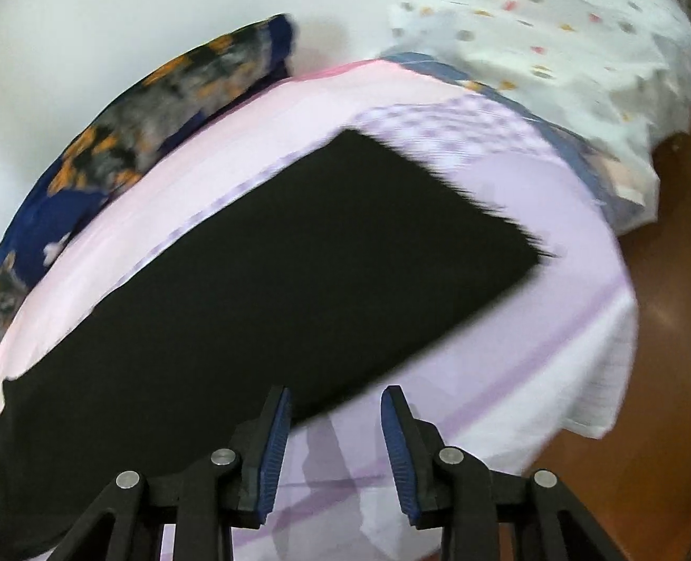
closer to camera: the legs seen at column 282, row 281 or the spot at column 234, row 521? The spot at column 234, row 521
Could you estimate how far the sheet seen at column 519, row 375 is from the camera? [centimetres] 12.5 centimetres
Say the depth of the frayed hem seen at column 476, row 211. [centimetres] 18.0 centimetres
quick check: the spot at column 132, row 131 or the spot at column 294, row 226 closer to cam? The spot at column 294, row 226
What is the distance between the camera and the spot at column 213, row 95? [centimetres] 41.7 centimetres
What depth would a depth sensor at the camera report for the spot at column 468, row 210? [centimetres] 18.2 centimetres
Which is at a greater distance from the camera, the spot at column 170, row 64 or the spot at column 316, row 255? The spot at column 170, row 64
